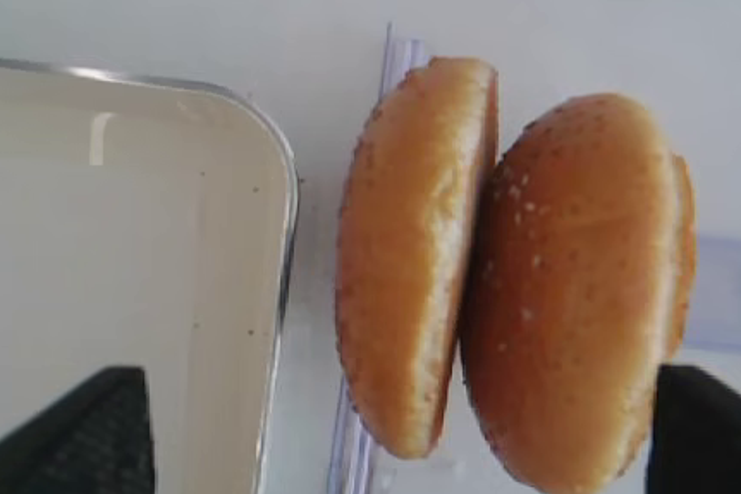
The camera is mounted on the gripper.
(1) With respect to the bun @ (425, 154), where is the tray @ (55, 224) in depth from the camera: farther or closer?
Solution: farther
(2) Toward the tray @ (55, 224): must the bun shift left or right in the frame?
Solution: left
